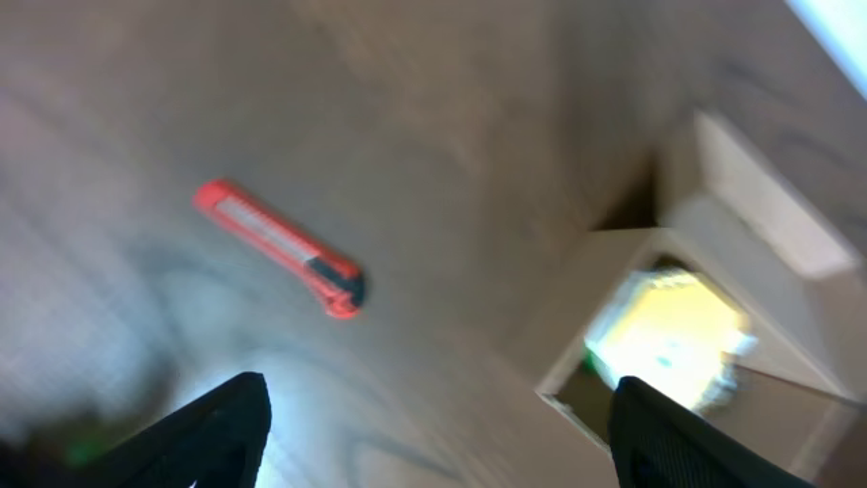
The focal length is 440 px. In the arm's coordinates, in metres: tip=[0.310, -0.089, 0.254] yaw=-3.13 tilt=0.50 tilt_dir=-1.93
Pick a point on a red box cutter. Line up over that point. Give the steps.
Red box cutter: pixel (329, 273)
Spot straight below the gripper: (370, 289)
Error right in the image ≈ -0.032 m
Error up in the image ≈ 0.013 m
Image right, in the arm's axes = (cos(yaw), sin(yaw)) = (cos(-3.13), sin(-3.13)) = (-1.000, -0.012)
Image up, in the arm's axes = (-sin(yaw), cos(yaw)) = (0.012, -1.000)
Move = error right × image right + error up × image up = -0.032 × (-1.000, -0.012) + 0.013 × (0.012, -1.000) = (0.032, -0.013) m
New position = tip + move = (0.310, -0.089) + (0.032, -0.013) = (0.342, -0.102) m
Distance to move = √(0.032² + (-0.013)²) = 0.035 m
Lined up before moving (within 0.02 m)? 0.035 ≥ 0.02, so no
